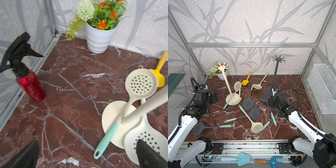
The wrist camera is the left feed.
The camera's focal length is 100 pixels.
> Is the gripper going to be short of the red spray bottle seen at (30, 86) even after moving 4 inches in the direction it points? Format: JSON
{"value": true}
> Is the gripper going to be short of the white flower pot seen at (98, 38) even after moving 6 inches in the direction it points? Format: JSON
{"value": true}
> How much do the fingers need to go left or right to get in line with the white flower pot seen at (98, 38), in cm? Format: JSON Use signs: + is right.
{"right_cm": 4}
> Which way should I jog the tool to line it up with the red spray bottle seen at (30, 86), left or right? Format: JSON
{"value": "left"}
